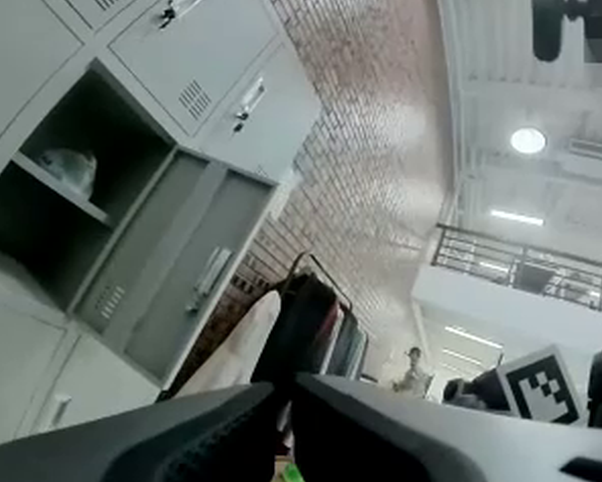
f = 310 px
Which of the spot at <289, 127> or the spot at <147, 179> is the shorter distance from the camera? The spot at <147, 179>.
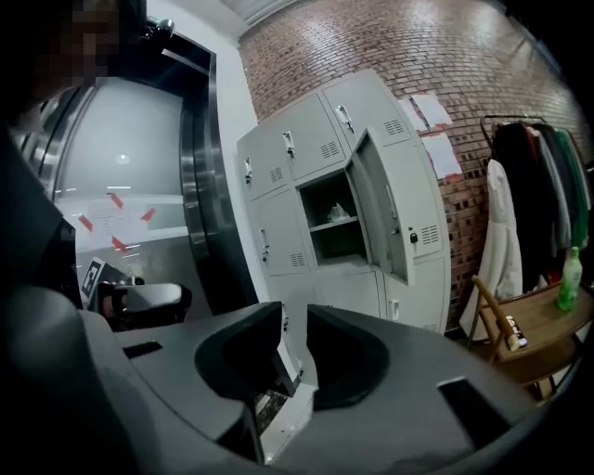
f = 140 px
Which of the spot at <420, 289> or the locker bank near <277, 176> is the shorter distance from the camera? The spot at <420, 289>.
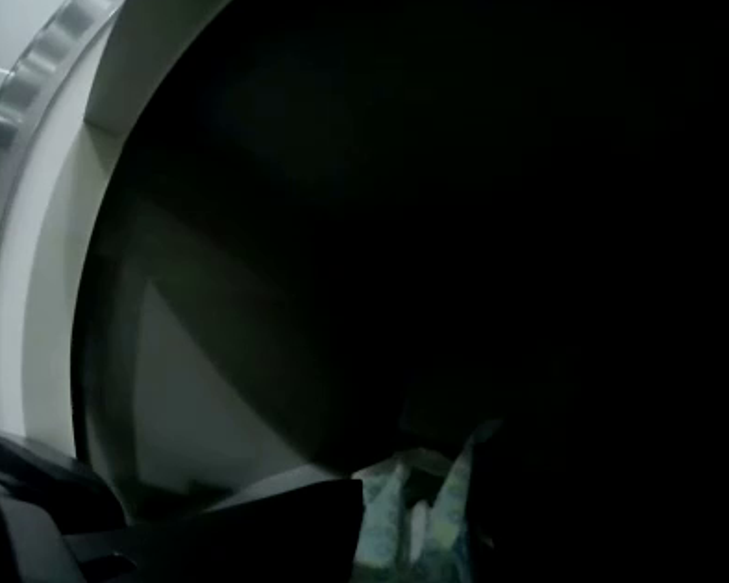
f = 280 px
Which of the spot at <176, 398> or the spot at <289, 393> is the shorter distance from the camera? The spot at <176, 398>.
